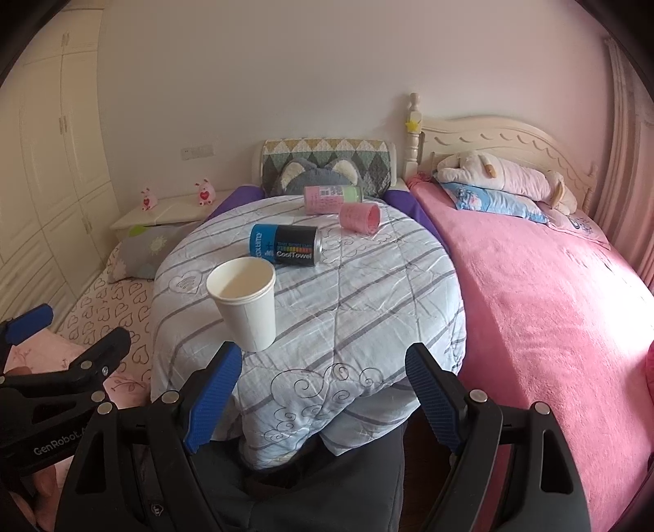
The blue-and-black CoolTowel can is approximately 0.060 m in width.
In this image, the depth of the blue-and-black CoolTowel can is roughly 0.389 m.
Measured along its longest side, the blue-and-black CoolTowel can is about 0.116 m.
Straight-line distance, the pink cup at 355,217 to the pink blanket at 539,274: 0.704 m.
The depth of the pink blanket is 0.629 m.
